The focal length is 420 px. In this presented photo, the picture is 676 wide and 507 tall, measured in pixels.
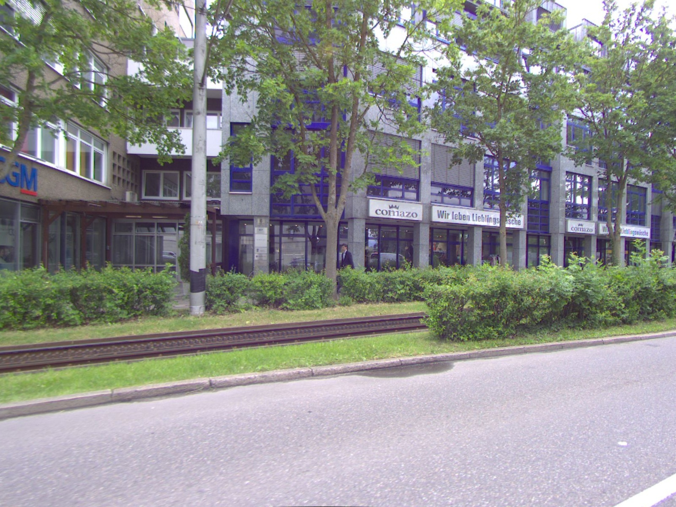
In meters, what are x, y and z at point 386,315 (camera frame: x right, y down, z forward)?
(1.21, 1.49, 10.42)

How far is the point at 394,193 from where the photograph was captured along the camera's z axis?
19082 millimetres

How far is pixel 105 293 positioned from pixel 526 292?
843cm

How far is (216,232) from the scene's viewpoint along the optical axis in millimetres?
19471

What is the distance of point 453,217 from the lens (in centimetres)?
2062

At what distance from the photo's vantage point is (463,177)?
21.4 m

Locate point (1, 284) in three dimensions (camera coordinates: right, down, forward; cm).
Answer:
(-626, 56, 759)

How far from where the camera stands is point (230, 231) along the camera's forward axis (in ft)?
63.8

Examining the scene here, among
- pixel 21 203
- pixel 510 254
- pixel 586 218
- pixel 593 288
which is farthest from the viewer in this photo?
pixel 586 218

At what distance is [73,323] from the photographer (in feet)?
26.7

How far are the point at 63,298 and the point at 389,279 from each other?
27.4 ft

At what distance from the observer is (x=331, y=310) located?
1062 cm

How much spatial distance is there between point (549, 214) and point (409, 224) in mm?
9611

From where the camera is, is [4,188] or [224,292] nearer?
[224,292]

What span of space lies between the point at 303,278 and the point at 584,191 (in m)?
24.5

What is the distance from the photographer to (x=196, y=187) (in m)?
9.67

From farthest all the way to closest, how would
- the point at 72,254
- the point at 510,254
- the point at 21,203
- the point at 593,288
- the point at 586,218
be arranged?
the point at 586,218 > the point at 510,254 > the point at 72,254 > the point at 21,203 > the point at 593,288

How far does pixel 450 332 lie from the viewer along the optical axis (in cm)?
755

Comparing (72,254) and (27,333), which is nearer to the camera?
(27,333)

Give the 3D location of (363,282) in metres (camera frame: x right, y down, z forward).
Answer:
(0.74, 0.80, 12.27)

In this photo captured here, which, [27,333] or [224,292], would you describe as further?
[224,292]

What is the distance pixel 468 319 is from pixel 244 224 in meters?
14.1

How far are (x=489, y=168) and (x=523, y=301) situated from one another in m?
16.0
